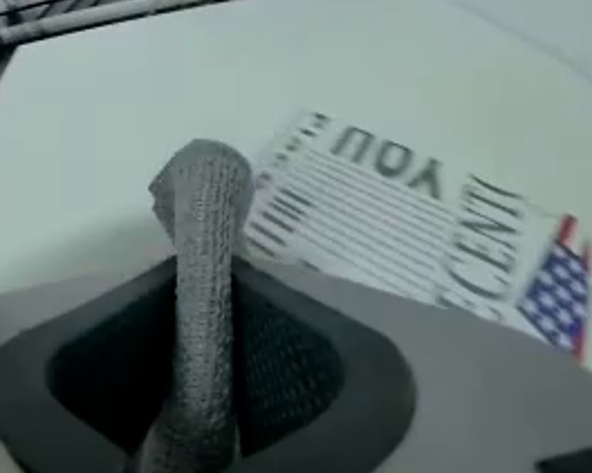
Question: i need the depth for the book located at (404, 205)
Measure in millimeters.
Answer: 205 mm

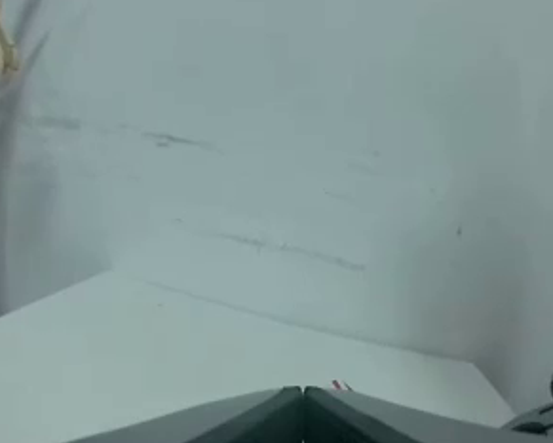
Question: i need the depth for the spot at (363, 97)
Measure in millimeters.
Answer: 476 mm

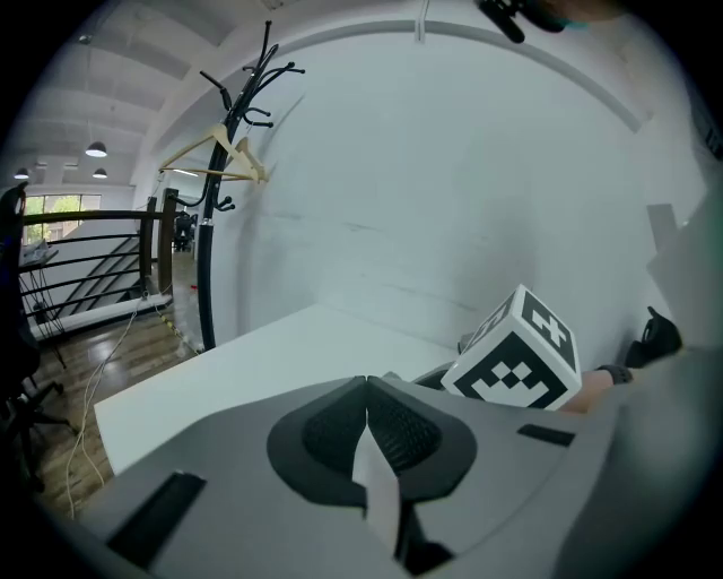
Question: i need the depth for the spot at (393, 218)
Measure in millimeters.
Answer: 471 mm

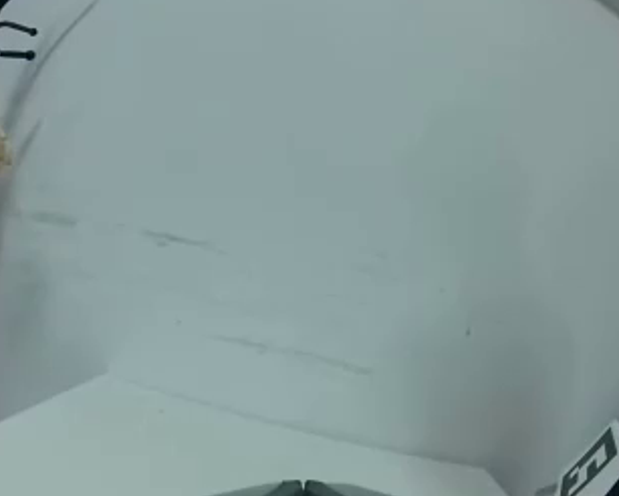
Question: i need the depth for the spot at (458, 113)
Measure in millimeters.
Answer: 567 mm

